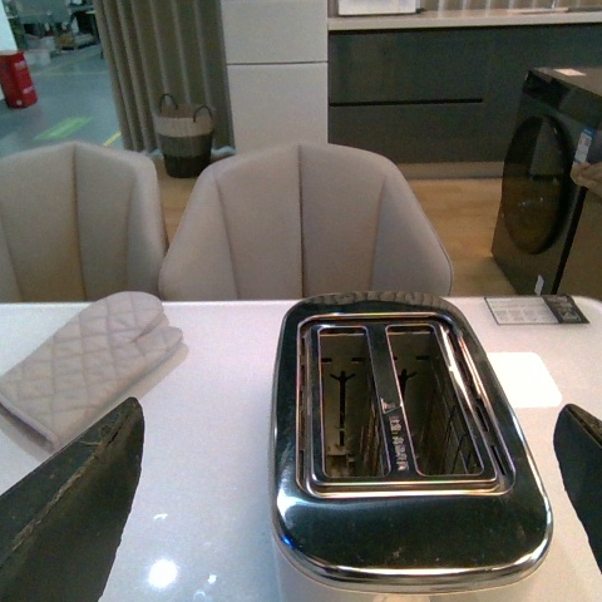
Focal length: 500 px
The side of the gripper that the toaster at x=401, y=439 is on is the right.
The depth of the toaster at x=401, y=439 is 11.8 in.
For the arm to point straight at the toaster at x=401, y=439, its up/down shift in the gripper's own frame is 5.9 in down.
